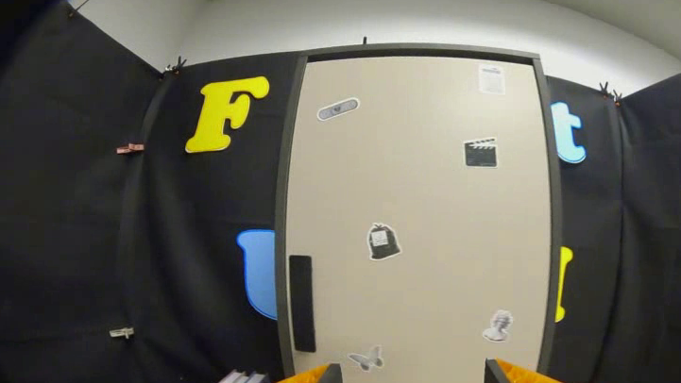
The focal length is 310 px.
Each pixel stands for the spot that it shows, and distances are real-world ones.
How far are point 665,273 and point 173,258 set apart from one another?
1578mm

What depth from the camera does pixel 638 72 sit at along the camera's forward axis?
900 mm

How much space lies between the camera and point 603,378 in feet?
1.960

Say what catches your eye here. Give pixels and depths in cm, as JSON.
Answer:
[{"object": "dark vertical handle", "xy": [301, 302], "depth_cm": 39.0}, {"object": "shoe cabinet", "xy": [417, 261], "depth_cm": 36.0}]

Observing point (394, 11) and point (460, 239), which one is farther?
point (394, 11)

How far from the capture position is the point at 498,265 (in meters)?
0.331

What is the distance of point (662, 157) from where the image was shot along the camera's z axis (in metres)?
0.612

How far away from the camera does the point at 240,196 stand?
924 millimetres

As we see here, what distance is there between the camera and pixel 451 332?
0.331 meters

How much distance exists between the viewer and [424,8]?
43.19 inches

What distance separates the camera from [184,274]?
0.859 meters

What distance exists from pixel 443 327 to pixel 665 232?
3.000ft

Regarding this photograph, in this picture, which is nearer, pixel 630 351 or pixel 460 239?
pixel 460 239

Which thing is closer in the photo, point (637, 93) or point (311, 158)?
point (311, 158)

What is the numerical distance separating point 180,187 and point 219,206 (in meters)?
0.177

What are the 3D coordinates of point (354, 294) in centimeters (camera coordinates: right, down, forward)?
(1.4, 15.0, 37.5)

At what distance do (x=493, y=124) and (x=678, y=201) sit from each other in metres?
0.848

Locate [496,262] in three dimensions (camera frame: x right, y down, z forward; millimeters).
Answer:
(188, 97, 332)
